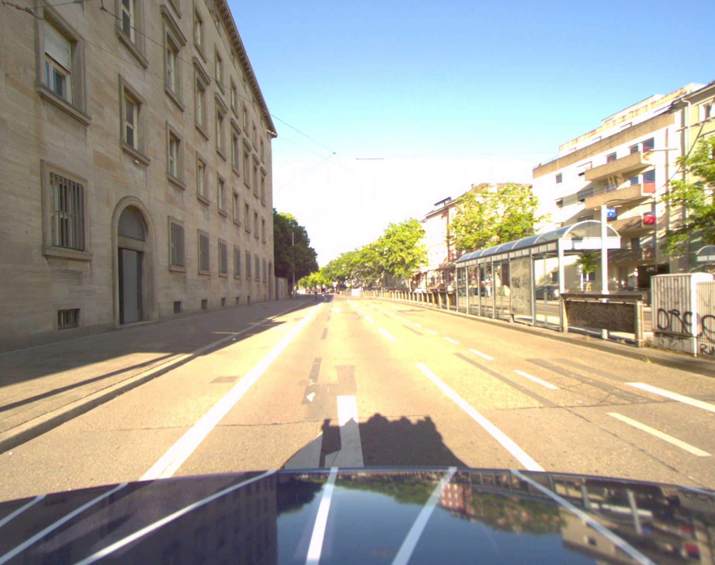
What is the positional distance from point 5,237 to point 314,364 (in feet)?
24.6

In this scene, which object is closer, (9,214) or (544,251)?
(9,214)

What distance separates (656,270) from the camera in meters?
36.9

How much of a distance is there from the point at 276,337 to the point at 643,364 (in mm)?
9545

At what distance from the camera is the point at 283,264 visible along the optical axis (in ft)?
167

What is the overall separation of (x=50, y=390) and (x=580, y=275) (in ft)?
145

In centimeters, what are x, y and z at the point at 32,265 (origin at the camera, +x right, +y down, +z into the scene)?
(-801, -42, 807)

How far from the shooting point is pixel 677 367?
6424 mm

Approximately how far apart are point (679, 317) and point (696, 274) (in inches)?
1217

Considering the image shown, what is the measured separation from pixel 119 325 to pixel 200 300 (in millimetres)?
6961

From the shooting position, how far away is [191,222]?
1756cm

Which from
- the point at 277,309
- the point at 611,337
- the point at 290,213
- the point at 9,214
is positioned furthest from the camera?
the point at 290,213

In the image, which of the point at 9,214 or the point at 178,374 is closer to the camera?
the point at 178,374

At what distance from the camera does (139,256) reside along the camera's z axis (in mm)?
13426

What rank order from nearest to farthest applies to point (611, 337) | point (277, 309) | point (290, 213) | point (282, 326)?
1. point (611, 337)
2. point (282, 326)
3. point (277, 309)
4. point (290, 213)

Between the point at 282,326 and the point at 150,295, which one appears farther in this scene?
the point at 282,326

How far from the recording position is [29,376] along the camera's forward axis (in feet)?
19.7

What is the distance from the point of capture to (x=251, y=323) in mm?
16072

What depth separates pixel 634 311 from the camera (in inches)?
296

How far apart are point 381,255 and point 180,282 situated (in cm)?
5770

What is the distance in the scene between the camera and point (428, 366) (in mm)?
7327

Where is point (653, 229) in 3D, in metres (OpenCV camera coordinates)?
(25.45, -4.51, 32.36)

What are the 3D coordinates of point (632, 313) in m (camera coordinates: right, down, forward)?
(5.59, 0.65, 7.58)
